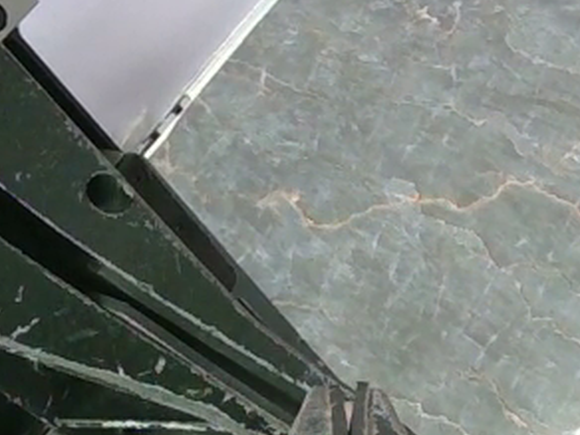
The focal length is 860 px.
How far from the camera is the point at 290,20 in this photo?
27.61 inches

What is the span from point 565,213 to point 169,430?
1.244ft

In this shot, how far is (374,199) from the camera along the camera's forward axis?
593 mm

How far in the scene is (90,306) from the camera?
162mm

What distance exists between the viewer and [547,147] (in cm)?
54.0

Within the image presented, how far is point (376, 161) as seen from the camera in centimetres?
60.5

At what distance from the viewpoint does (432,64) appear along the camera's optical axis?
24.11 inches

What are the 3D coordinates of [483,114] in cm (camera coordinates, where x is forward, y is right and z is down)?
(57.5, 13.1, -6.8)

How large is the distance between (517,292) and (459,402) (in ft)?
0.248

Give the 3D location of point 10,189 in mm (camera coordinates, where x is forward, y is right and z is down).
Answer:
(160, -50, -5)

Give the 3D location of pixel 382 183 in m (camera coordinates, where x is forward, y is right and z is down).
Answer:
(0.595, 0.065, -0.022)

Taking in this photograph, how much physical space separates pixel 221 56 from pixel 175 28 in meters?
0.055

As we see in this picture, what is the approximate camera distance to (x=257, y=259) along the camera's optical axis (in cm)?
62.7

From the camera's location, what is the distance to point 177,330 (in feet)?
0.543

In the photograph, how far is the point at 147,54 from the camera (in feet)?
2.491
